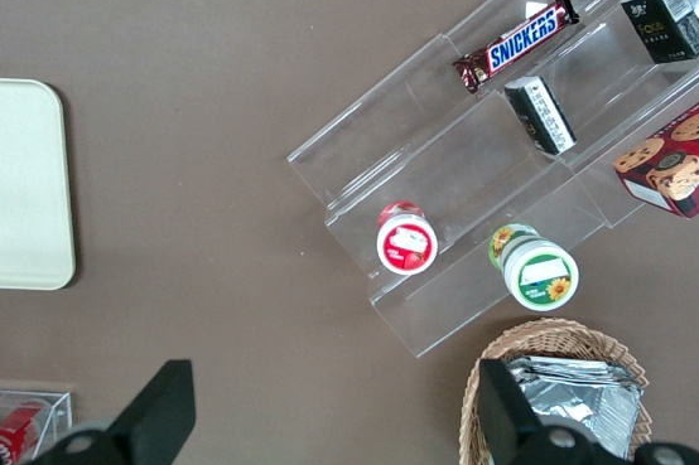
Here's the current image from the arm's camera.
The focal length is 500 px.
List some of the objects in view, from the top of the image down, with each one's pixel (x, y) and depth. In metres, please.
white round container: [406, 245], 0.406 m
white round container: [536, 271], 0.372 m
silver foil packet: [603, 397], 0.581 m

